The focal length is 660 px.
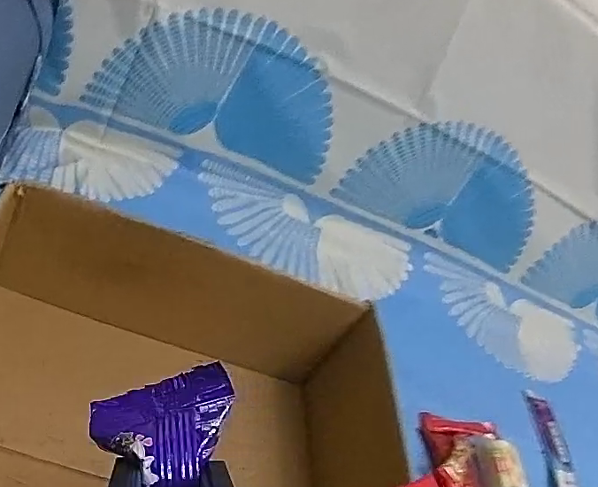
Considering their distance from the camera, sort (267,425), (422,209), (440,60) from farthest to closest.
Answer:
(422,209)
(440,60)
(267,425)

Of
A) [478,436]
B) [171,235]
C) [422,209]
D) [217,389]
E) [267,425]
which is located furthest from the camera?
[422,209]

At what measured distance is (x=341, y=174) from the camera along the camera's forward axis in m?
0.75

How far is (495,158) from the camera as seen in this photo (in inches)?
30.32

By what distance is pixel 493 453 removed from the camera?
0.59m

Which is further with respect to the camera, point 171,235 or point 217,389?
point 171,235

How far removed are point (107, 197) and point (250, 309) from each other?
0.24 m

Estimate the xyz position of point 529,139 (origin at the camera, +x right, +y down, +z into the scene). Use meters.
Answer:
(0.283, -0.129, 0.764)

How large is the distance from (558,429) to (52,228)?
0.60 m

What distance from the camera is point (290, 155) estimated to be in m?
0.73

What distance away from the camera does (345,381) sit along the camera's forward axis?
481 millimetres

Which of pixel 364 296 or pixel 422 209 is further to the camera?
pixel 422 209

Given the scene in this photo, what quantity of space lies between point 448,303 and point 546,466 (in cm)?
22.7

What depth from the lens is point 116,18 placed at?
0.62 metres

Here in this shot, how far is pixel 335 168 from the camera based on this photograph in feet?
2.45

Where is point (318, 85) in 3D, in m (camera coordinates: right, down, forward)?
(0.024, -0.169, 0.697)

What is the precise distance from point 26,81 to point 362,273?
412 millimetres

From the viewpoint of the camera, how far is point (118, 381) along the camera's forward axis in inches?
17.52

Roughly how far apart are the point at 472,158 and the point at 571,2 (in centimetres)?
23.0

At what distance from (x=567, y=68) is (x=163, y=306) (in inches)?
22.12

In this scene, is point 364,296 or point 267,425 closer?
point 267,425

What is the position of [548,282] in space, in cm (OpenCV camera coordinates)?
(34.8, 4.5, 86.6)

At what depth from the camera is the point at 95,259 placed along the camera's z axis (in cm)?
44.3
